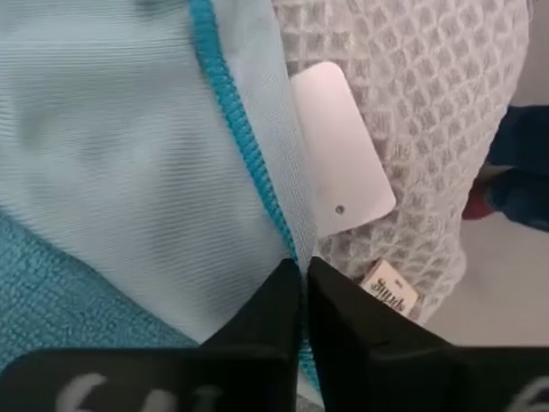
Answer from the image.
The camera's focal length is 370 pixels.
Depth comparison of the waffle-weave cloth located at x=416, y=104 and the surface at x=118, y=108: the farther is the waffle-weave cloth located at x=416, y=104.
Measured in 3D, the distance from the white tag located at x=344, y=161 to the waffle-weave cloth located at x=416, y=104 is 3.2 centimeters.
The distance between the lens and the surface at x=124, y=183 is 10.4 centimeters.
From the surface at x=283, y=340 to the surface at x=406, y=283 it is 8.8 centimeters.
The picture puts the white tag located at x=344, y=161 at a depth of 11.7 centimeters.
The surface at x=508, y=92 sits 13.0 centimeters from the camera.
